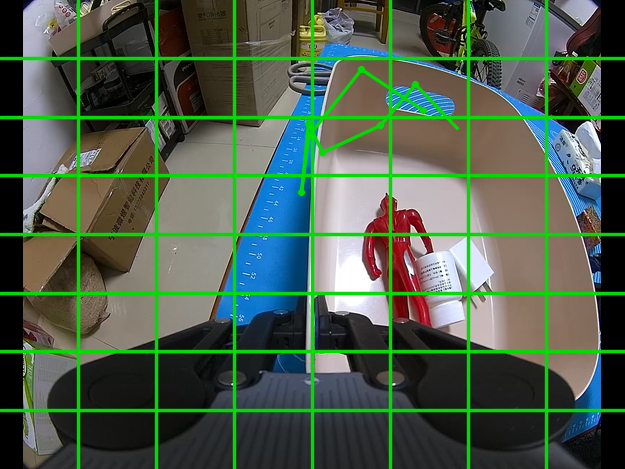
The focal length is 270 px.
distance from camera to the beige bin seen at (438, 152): 0.296 metres
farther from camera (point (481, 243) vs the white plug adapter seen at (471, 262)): Point (481, 243)
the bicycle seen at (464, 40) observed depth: 0.790 metres
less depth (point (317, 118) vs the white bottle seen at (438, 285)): The white bottle seen at (438, 285)
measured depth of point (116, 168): 0.587 metres
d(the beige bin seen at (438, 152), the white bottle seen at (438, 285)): 0.183 metres
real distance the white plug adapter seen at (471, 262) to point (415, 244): 0.059 metres
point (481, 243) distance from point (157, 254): 0.808 metres
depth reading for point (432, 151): 0.297 metres
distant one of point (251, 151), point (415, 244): Point (251, 151)
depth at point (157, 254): 0.726 metres
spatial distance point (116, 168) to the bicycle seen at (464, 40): 1.379 metres
